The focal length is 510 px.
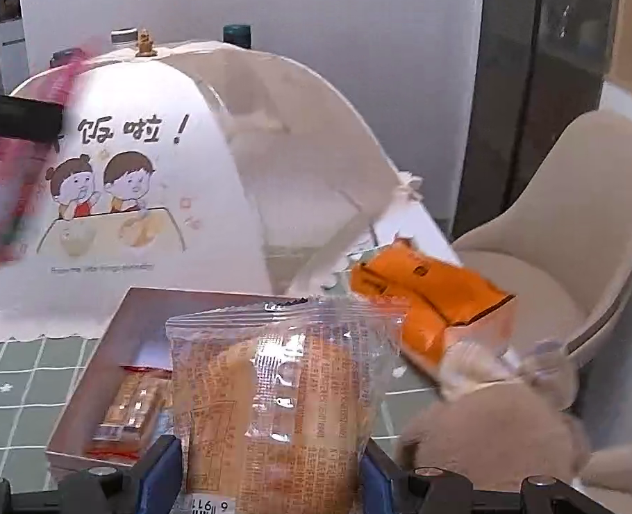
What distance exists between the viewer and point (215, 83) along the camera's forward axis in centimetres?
60.8

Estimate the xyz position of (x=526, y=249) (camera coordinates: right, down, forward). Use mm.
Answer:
(568, -32, 1324)

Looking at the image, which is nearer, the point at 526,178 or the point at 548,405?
the point at 548,405

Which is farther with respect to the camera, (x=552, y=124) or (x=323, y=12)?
(x=323, y=12)

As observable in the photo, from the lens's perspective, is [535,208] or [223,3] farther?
[223,3]

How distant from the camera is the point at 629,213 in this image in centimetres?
101.2

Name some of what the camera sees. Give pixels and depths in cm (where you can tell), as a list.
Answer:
- orange packet [431, 293]: 46.9 cm
- clear wrapper [279, 433]
- red snack packet [1, 203]
- small orange-wrapped snack [130, 412]: 39.0 cm
- shallow brown tray [146, 314]: 47.0 cm
- white food cover [188, 169]: 52.8 cm

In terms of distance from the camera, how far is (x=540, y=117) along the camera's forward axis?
1576mm

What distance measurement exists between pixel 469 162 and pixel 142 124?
6.092 ft

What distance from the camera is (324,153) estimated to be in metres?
0.72

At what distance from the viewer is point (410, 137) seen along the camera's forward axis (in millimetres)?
2196

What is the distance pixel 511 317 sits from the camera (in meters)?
0.45

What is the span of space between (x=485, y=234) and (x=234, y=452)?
54.24 inches

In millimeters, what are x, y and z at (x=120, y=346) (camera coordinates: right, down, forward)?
(-175, 79, 437)

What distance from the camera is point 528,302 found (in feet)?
3.95

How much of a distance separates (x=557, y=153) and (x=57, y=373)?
4.079 feet

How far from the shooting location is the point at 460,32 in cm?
195.8

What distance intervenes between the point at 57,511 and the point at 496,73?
2049mm
